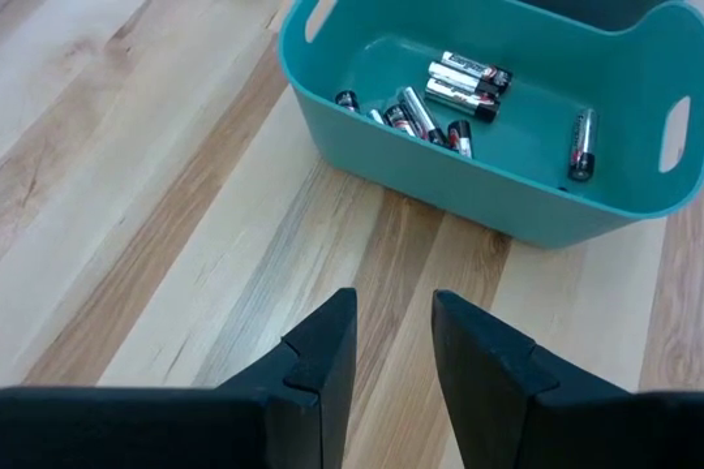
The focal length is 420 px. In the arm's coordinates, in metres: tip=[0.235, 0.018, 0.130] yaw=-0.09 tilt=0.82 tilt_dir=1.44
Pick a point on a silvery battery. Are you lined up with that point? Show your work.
Silvery battery: pixel (489, 73)
Spot straight below the gripper: (367, 384)
Offset right in the image ≈ 0.080 m
Offset up in the image ≈ 0.193 m
Image right, in the arm's axes = (cos(yaw), sin(yaw)) = (cos(-0.09), sin(-0.09)) = (0.996, -0.090)
Image up, in the arm's axes = (-sin(yaw), cos(yaw)) = (0.090, 0.996)
Move = offset right × image right + offset up × image up = 0.080 × (0.996, -0.090) + 0.193 × (0.090, 0.996) = (0.097, 0.185) m
Goal = tip + move = (0.235, 0.018) + (0.097, 0.185) = (0.332, 0.203) m
Distance to move = √(0.097² + 0.185²) = 0.209 m
Lined up (within 0.02 m)? 0.209 ≥ 0.02, so no
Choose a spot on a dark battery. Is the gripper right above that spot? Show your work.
Dark battery: pixel (460, 128)
Spot straight below the gripper: (367, 384)
Offset right in the image ≈ 0.057 m
Offset up in the image ≈ 0.149 m
Image right, in the arm's axes = (cos(yaw), sin(yaw)) = (cos(-0.09), sin(-0.09)) = (0.996, -0.090)
Image up, in the arm's axes = (-sin(yaw), cos(yaw)) = (0.090, 0.996)
Move = offset right × image right + offset up × image up = 0.057 × (0.996, -0.090) + 0.149 × (0.090, 0.996) = (0.070, 0.143) m
Goal = tip + move = (0.235, 0.018) + (0.070, 0.143) = (0.305, 0.161) m
Distance to move = √(0.070² + 0.143²) = 0.159 m
Lined up (within 0.02 m)? 0.159 ≥ 0.02, so no
